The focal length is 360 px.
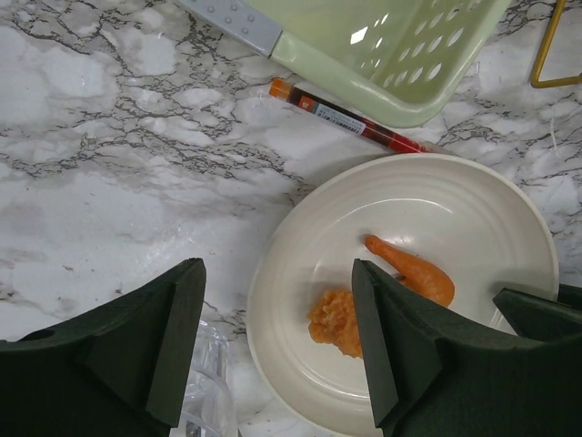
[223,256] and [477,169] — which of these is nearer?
[477,169]

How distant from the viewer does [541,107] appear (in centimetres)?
22.1

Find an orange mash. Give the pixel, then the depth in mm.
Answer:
(335,320), 209 mm

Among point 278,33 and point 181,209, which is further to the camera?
point 181,209

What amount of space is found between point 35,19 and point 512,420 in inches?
9.95

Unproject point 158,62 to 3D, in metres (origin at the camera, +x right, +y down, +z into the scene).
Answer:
(-0.075, -0.089, 0.196)

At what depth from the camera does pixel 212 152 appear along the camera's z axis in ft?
0.694

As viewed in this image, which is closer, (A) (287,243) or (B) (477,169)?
(B) (477,169)

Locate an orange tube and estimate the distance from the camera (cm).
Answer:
(350, 116), 20.4 cm

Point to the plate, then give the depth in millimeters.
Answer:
[455, 214], 234 millimeters

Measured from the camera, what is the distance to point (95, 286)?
228 mm

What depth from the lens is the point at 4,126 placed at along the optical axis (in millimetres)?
198

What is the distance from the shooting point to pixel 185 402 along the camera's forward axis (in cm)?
24.9

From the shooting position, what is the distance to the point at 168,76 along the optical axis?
0.198 meters

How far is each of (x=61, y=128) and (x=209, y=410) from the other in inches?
7.90

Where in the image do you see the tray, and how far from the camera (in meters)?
(391, 55), 0.200 meters

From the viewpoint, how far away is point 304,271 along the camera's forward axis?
0.779 ft

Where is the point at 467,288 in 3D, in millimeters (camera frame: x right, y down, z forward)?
(124, 46, 252)

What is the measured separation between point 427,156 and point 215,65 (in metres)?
0.129

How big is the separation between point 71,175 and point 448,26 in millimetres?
212

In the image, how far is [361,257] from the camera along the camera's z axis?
9.37 inches
